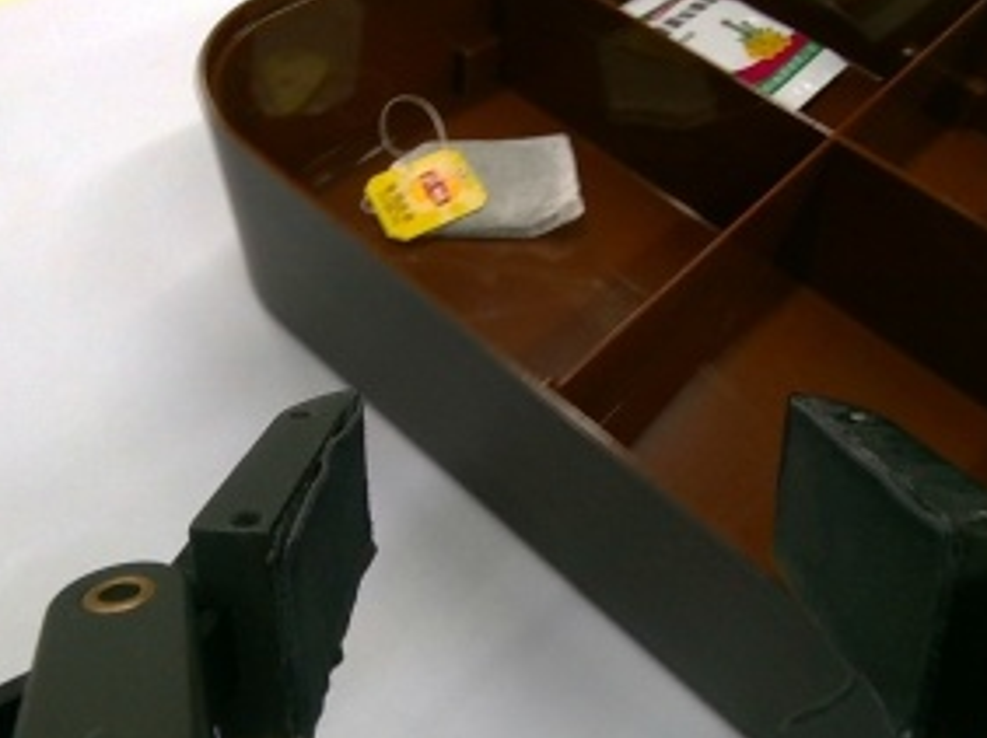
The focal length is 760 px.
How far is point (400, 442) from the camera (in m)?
0.197
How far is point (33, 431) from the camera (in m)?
0.188
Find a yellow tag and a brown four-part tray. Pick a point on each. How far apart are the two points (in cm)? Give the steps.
Yellow tag: at (428, 190), depth ≈ 23.2 cm
Brown four-part tray: at (789, 260), depth ≈ 23.5 cm
Gap across the image ≈ 11.3 cm
Depth gap = 23.5 - 23.2 = 0.3 cm
Total distance = √(gap across the image² + depth gap²) = √(11.3² + 0.3²) = 11.3 cm
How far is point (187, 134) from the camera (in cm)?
24.7
